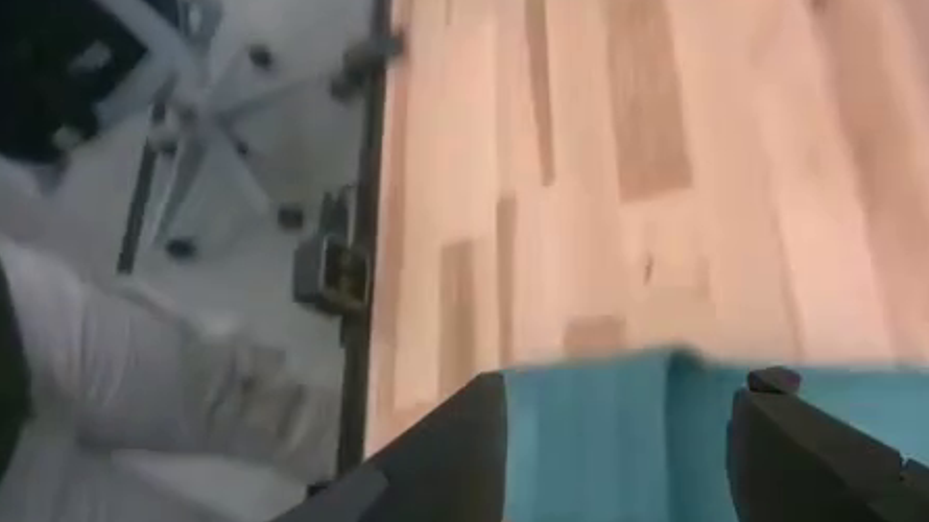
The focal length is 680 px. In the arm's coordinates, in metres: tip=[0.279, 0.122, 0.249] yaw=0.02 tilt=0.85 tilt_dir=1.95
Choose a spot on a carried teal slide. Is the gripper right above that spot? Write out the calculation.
Carried teal slide: at (616, 420)
Going straight down, the gripper lands at: (770, 517)
Gap right in the picture ~ -0.058 m
Gap up in the picture ~ 0.041 m
Picture right, in the arm's axes = (cos(yaw), sin(yaw)) = (cos(0.02), sin(0.02)) = (1.000, 0.020)
Picture up, in the arm's axes = (-sin(yaw), cos(yaw)) = (-0.020, 1.000)
Move = gap right * picture right + gap up * picture up = -0.058 * (1.000, 0.020) + 0.041 * (-0.020, 1.000) = (-0.059, 0.040) m
Goal = tip + move = (0.279, 0.122) + (-0.059, 0.040) = (0.220, 0.162) m
Length of the move = sqrt((-0.059)**2 + 0.040**2) = 0.071 m
Lined up (within 0.02 m)? 0.071 >= 0.02, so no
